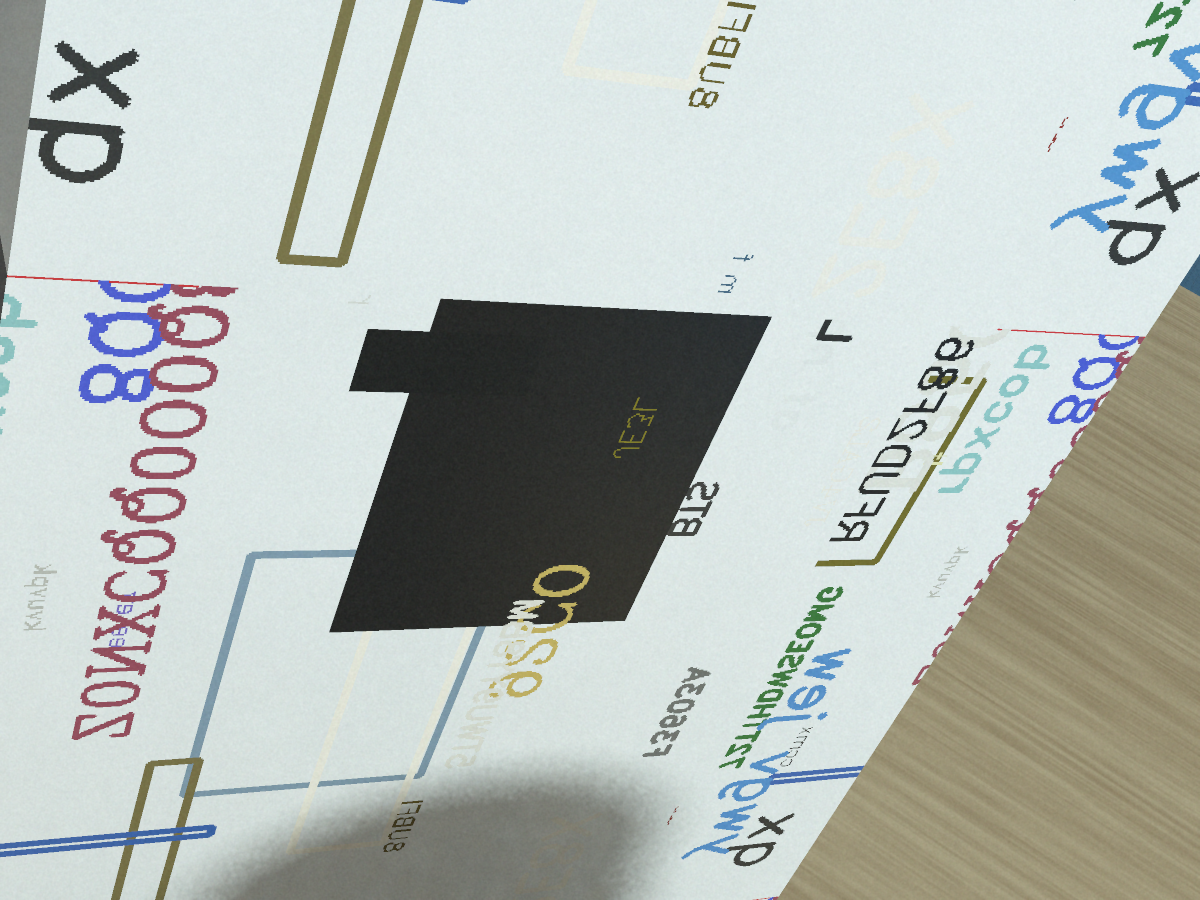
The spot at pixel x=999, y=475 lies at roughly 0.248 meters from the camera.
In this image, the depth of the spot at pixel x=1146, y=117 is roughly 0.208 meters.
The spot at pixel x=1054, y=113 appears at a camera distance of 0.202 meters.
The range from the camera to the spot at pixel x=298, y=833 is 0.251 meters.
Comparing the spot at pixel x=381, y=349 and the spot at pixel x=891, y=633, the smaller distance from the camera belongs to the spot at pixel x=381, y=349.
The spot at pixel x=913, y=540 is at a depth of 0.252 meters.
